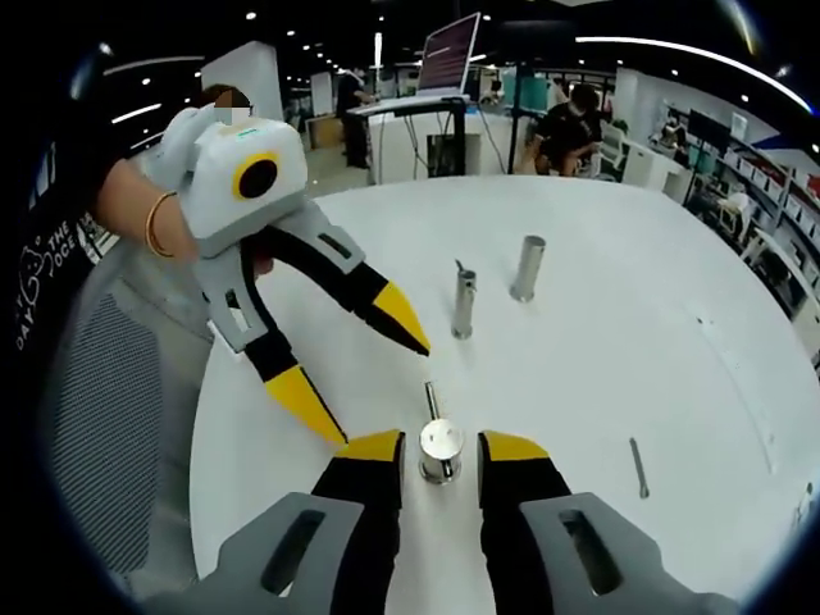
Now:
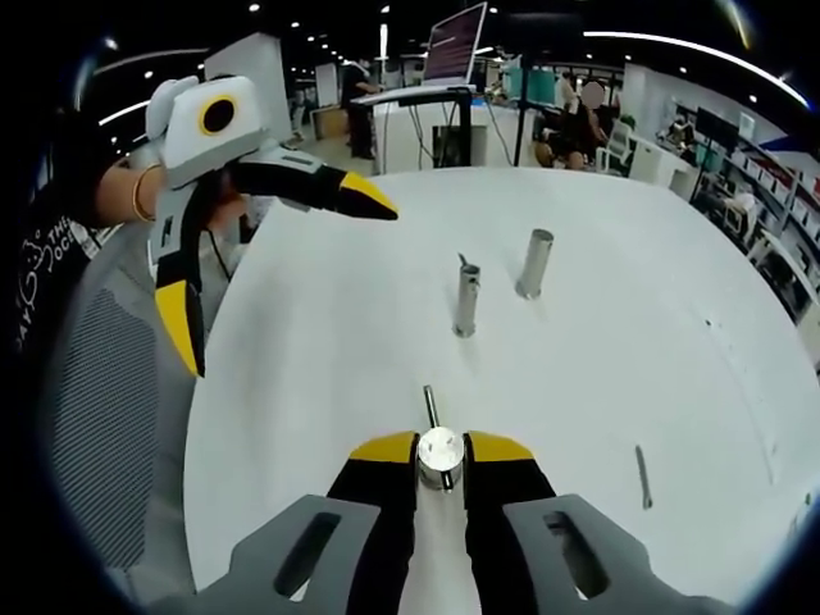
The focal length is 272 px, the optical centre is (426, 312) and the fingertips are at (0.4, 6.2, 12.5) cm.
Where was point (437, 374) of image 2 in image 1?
[437, 372]
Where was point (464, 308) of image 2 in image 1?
[461, 311]
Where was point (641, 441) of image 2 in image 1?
[635, 434]
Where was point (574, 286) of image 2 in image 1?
[566, 289]
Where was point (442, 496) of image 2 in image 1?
[442, 486]
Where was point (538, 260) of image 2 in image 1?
[530, 265]
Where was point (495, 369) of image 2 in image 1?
[491, 367]
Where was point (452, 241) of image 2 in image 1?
[448, 248]
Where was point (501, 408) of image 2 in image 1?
[499, 403]
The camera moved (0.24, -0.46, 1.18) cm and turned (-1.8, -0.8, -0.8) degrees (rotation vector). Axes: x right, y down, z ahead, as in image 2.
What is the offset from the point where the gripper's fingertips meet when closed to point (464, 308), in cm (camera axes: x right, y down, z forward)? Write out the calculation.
In image 1: (461, 311)
Lens distortion: small
Without the rotation = (461, 311) rotated by (1.8, 0.8, 0.8) degrees = (465, 303)
Shift in y = 303 − 308 = -5 px, too small to triangulate
Depth by eye ≈ 19.5 cm
Right of the camera = (x − centre x) × depth / focal length = (464 − 426) × 19.5 / 272 = 2.7 cm
Down from the camera = (y − centre y) × depth / focal length = (308 − 312) × 19.5 / 272 = -0.3 cm
From the fingertips = (right, down, depth) − fingertips = (2.7, -0.3, 19.5) − (0.4, 6.2, 12.5) = (2.3, -6.5, 7.0) cm
Would the fingertips close on that exact spot? no
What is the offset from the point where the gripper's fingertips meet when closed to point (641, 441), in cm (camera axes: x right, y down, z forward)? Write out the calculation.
In image 1: (635, 434)
Lens distortion: too large to triangulate
Depth by eye ≈ 14.0 cm
Right of the camera ≈ 16.3 cm
Down from the camera ≈ 9.8 cm
From the fingertips = (right, down, depth) − fingertips = (16.3, 9.8, 14.0) − (0.4, 6.2, 12.5) = (15.9, 3.6, 1.5) cm
Would the fingertips close on that exact spot? no
